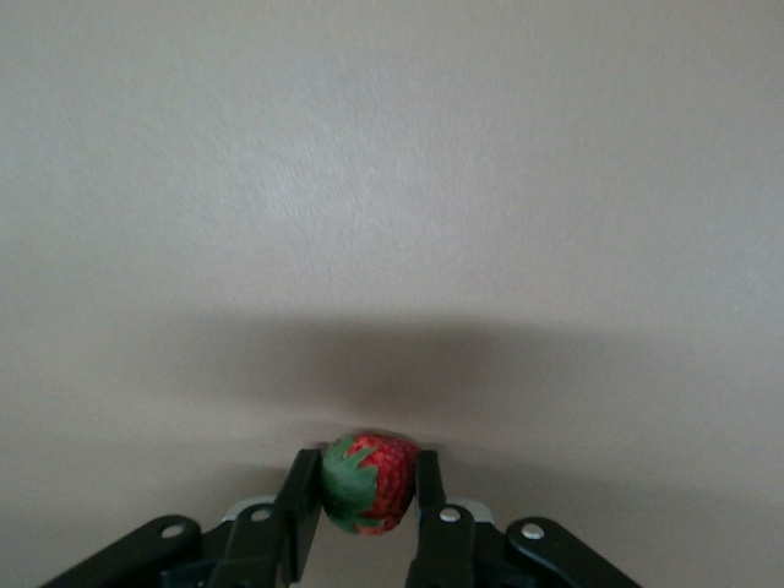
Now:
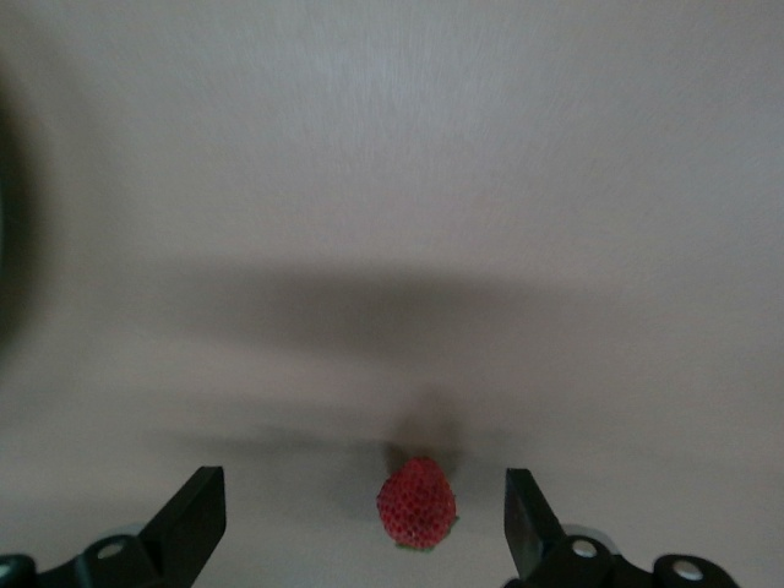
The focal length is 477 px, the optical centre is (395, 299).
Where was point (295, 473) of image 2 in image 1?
out of view
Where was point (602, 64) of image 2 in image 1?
[138, 468]
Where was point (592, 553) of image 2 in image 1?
on the gripper
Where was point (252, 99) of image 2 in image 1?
out of view
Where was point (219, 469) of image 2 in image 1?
on the gripper
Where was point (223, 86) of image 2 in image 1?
out of view
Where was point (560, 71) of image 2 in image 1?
[95, 477]
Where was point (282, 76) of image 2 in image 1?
out of view
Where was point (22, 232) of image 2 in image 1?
out of view
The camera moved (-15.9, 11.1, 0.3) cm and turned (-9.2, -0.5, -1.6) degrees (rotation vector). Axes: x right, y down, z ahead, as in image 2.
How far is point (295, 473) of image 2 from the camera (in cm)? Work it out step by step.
Same point in image 1: out of view, so can't triangulate
Estimated depth: about 19.9 cm
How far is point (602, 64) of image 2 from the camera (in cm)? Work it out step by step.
Same point in image 1: (138, 468)
Lens distortion: small
Without the rotation = (138, 468) rotated by (9.2, 0.5, 1.6) degrees = (150, 378)
Disparity in x = 150 - 602 = -452 px
Pixels from centre = 150 - 395 = -245 px
Depth = (focal length * move right - pixels from centre * move ahead) / disparity = (477 * (-15.9) - (-245) * 0.3) / (-452) = (-7584.3 - (-73.5)) / (-452) = -7510.8 / (-452) = 16.6 cm
